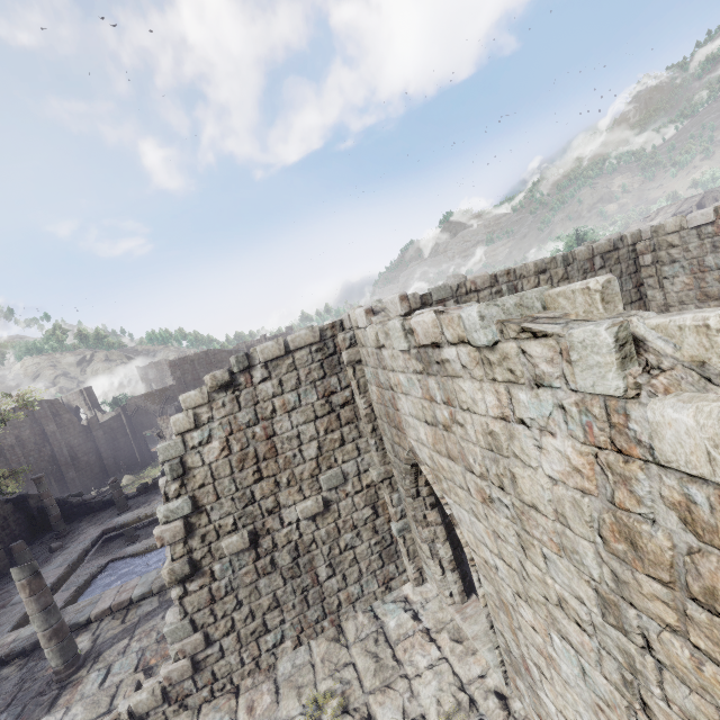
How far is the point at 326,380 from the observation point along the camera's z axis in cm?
835

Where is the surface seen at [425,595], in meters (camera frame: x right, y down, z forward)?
(1.57, 5.62, 8.59)

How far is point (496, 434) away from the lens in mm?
3758

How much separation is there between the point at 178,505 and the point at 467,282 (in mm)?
8494

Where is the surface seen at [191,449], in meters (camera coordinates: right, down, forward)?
(-3.61, 1.92, 7.72)

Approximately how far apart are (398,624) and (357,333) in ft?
21.6

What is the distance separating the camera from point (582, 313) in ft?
9.41

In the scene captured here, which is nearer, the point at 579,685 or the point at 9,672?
the point at 579,685

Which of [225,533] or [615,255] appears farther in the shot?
[615,255]

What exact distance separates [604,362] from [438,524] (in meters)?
6.37

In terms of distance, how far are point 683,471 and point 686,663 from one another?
150cm

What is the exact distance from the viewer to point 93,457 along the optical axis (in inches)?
1813

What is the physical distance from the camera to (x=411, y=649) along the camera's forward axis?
741 centimetres

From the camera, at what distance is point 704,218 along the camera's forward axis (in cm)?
926

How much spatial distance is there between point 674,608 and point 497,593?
3.46 m

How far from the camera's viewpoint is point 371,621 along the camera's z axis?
8.41 m

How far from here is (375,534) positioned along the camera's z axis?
8.90 m

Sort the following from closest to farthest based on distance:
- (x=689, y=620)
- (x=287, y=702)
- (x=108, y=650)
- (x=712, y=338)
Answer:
(x=712, y=338) → (x=689, y=620) → (x=287, y=702) → (x=108, y=650)

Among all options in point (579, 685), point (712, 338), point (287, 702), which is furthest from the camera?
point (287, 702)

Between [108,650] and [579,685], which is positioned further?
[108,650]

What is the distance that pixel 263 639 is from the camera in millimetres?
8195

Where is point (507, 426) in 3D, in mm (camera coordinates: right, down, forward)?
(1451, 657, 3531)

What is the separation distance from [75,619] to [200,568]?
8149 millimetres
